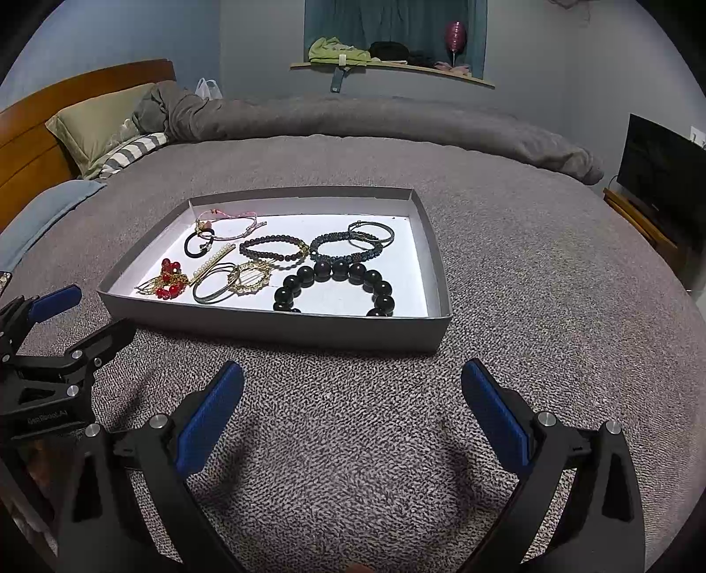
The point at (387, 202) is two centimetres above the bed.
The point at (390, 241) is zero centimetres above the bed.
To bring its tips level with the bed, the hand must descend three centimetres.
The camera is fourteen centimetres above the bed.
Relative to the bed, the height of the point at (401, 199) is two centimetres.
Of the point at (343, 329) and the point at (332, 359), the point at (332, 359) is lower.
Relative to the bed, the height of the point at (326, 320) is three centimetres.
